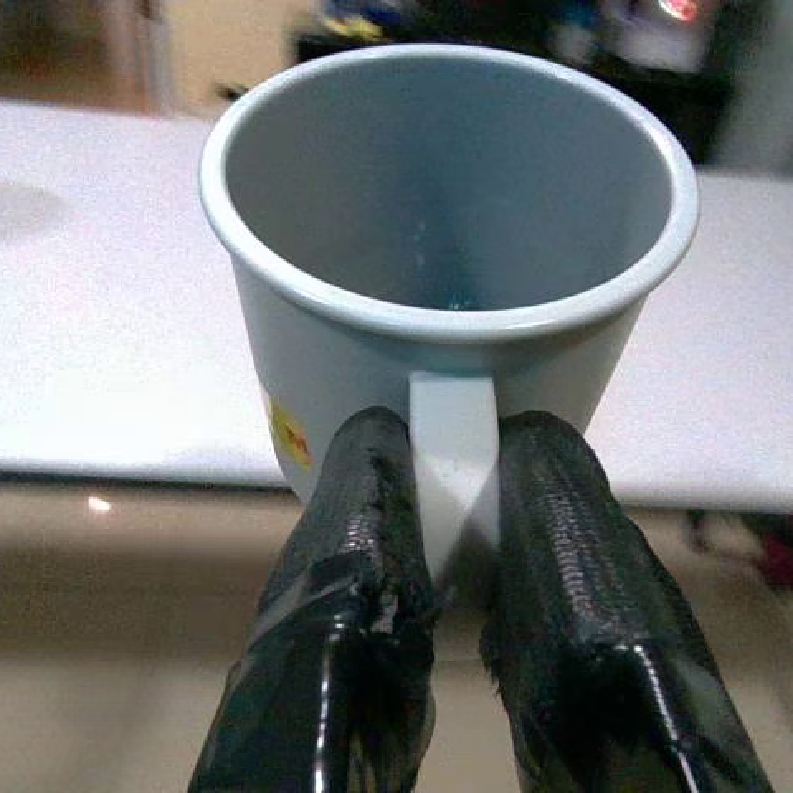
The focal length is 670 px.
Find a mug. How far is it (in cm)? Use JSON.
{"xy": [450, 222], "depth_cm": 15.4}
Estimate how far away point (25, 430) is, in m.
0.312
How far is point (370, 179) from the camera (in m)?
0.143
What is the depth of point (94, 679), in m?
0.860
